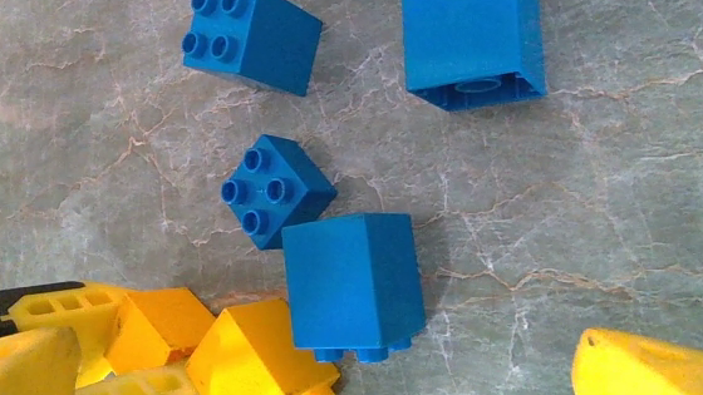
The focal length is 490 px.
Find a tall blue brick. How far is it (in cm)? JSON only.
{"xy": [250, 36], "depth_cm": 16.9}
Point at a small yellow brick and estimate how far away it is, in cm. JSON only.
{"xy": [261, 385], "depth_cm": 15.9}
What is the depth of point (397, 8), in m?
0.18
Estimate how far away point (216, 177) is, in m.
0.23
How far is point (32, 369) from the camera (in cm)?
7.9
